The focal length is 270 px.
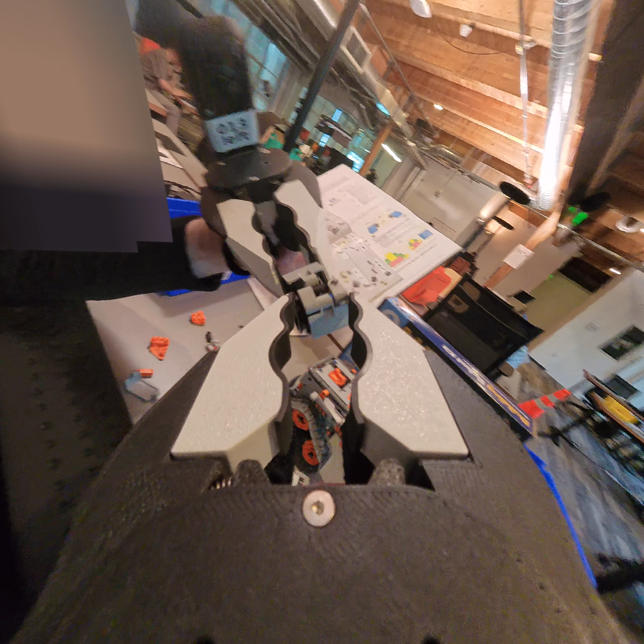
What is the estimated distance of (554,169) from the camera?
3.856m

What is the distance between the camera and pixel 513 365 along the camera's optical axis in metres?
3.449

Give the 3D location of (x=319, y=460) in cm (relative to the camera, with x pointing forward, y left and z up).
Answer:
(38.9, 0.3, -19.9)

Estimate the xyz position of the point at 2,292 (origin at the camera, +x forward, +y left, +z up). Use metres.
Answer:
(0.315, 0.372, 0.034)

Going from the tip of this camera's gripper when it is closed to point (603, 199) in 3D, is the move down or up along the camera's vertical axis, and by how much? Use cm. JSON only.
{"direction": "up", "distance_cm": 208.2}

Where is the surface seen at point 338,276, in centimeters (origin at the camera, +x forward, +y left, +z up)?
(59.2, -3.7, 9.9)

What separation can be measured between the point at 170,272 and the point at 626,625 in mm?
3094

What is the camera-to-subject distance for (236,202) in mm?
209

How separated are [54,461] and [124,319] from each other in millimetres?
237

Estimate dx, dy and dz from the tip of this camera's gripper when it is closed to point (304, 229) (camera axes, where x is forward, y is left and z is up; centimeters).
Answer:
(3.5, 1.2, 4.9)

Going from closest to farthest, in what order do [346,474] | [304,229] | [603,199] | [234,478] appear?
[234,478], [304,229], [346,474], [603,199]

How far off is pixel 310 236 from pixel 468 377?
39.9cm

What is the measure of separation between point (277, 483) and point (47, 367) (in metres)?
0.313

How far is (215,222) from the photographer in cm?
19.8

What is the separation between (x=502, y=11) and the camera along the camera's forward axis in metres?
2.768

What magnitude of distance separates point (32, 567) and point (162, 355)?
0.852ft

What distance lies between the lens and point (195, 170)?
1.269m

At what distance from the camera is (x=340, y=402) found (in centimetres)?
39.3

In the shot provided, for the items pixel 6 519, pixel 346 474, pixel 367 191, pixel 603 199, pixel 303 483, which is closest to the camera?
pixel 6 519

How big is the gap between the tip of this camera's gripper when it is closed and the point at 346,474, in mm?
383

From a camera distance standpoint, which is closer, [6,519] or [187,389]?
[187,389]

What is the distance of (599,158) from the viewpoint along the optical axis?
3.316 m

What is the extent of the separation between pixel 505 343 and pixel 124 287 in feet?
4.930

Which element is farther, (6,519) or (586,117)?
(586,117)

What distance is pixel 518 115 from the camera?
462.7 cm

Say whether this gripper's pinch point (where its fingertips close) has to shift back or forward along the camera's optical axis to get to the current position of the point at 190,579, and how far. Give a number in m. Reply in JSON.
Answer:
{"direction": "back", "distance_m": 0.111}
